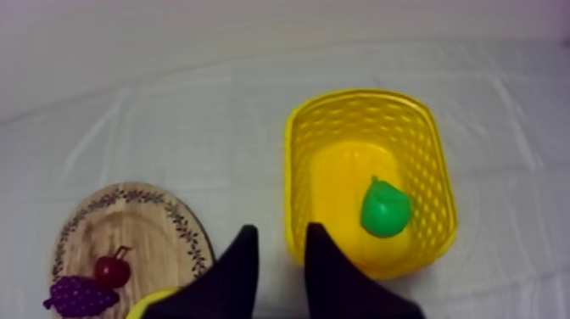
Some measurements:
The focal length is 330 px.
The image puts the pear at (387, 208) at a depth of 0.389 metres.
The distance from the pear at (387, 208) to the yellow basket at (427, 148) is 0.089 metres.
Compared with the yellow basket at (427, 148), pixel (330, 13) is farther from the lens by 0.139 metres.
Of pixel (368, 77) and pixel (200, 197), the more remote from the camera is pixel (368, 77).
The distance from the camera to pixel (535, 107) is 0.481 metres.
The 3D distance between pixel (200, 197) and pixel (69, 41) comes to 0.381 metres.
